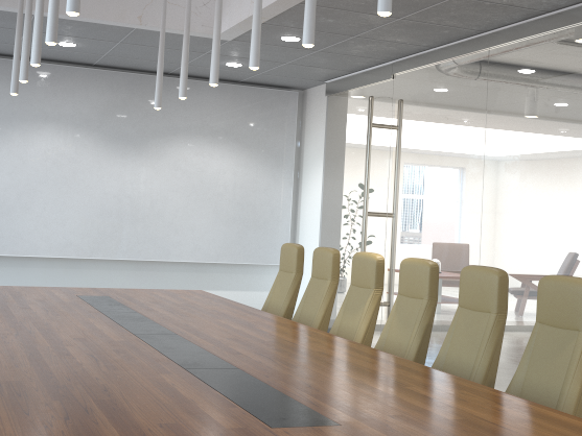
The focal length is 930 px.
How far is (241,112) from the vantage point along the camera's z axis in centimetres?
1283

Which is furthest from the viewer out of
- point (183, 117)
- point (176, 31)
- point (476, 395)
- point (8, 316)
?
point (183, 117)

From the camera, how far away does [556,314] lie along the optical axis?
185 inches

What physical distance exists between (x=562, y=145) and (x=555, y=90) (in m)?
0.50

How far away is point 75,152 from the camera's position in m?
12.1

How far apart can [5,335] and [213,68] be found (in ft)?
9.29

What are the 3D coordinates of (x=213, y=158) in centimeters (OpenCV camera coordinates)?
(-105, -82, 1270)

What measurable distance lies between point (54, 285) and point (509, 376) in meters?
6.45

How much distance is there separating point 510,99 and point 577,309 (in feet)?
13.4

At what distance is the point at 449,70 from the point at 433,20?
114 centimetres

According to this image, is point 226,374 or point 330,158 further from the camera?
point 330,158

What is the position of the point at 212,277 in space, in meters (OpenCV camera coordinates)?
(-1.08, 0.82, 12.95)

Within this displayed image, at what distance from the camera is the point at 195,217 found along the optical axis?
1263 cm

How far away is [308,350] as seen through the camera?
17.0 feet

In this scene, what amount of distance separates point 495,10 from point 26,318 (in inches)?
179

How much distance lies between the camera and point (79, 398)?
3596mm

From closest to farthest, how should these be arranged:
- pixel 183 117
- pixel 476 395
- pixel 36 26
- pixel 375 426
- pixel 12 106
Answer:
pixel 375 426, pixel 476 395, pixel 36 26, pixel 12 106, pixel 183 117

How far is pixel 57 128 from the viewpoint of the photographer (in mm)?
11981

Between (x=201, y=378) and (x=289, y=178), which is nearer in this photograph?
(x=201, y=378)

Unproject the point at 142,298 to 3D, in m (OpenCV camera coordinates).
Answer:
(-1.23, 0.67, 7.81)

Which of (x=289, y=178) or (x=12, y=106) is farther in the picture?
(x=289, y=178)

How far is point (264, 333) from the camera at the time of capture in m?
5.89

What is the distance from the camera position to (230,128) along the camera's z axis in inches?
503
